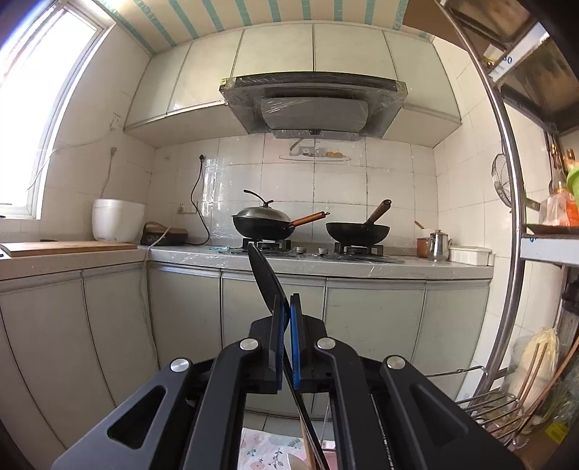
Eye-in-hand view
the spot at pixel [276, 333] depth value - 8.6 centimetres
black spoon-like utensil (x, y) - [266, 277]
the spot at pixel [158, 236] depth estimate - 103.3 centimetres
